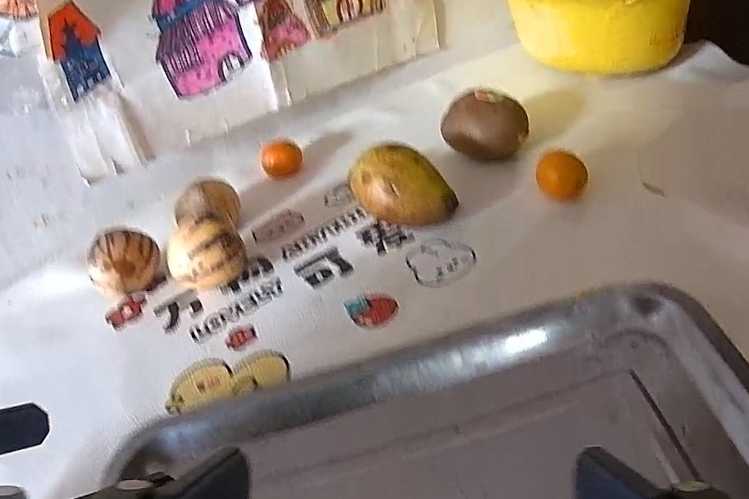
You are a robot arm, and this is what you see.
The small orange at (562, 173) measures 1.3 inches across.
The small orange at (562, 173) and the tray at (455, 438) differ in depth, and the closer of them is the tray.
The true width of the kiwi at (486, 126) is 2.4 inches.
